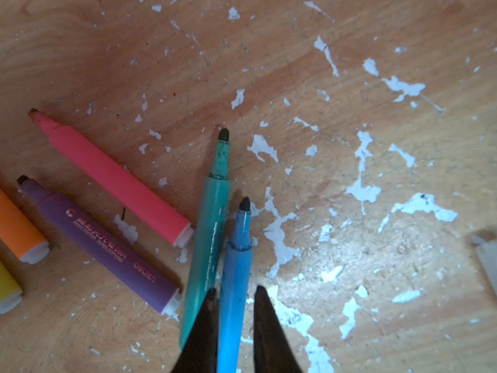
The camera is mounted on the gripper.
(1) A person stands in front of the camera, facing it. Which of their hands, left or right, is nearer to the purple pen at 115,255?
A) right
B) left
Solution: A
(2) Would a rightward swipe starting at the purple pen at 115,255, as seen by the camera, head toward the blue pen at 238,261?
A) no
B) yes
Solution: B
